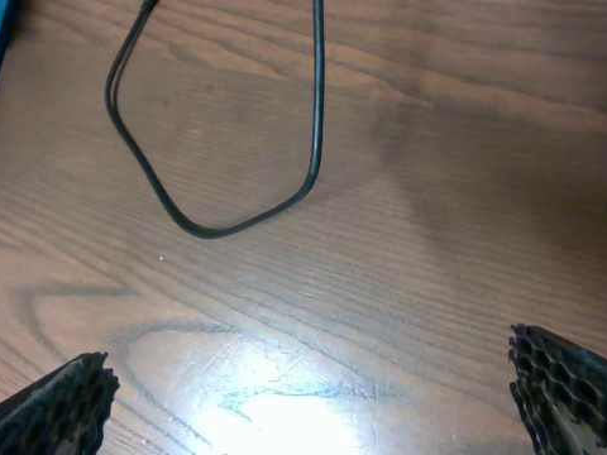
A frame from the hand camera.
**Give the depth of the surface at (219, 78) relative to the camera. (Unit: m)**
About 0.307 m

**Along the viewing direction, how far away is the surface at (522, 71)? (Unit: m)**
About 0.257 m

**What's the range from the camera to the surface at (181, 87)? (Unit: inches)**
About 12.4 in

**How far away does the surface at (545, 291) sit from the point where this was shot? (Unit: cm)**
About 23.7 cm

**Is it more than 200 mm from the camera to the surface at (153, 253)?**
Yes

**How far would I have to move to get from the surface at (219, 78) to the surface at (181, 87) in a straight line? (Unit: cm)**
About 3.2 cm

